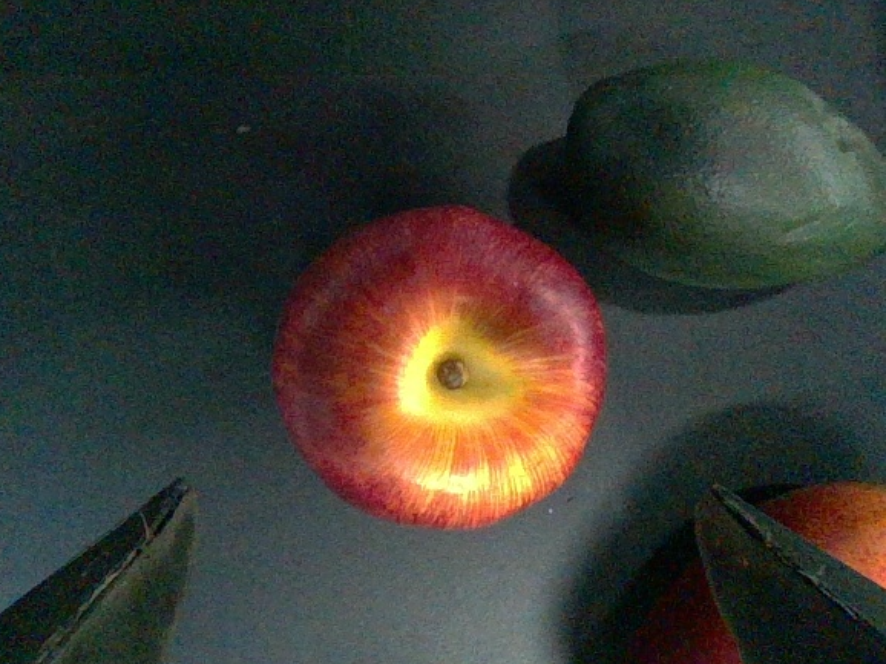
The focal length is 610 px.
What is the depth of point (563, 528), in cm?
20.0
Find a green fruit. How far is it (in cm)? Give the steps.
Pixel: (725, 170)
Opposite edges: (716, 62), (716, 289)
Size in pixels = 289 - 62 = 227 px
Real size ≈ 5.9 cm
Depth = focal length × real size / size in pixels = 610 × 5.9 / 227 = 15.9 cm
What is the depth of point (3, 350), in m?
0.192
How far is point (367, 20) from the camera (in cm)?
19.8
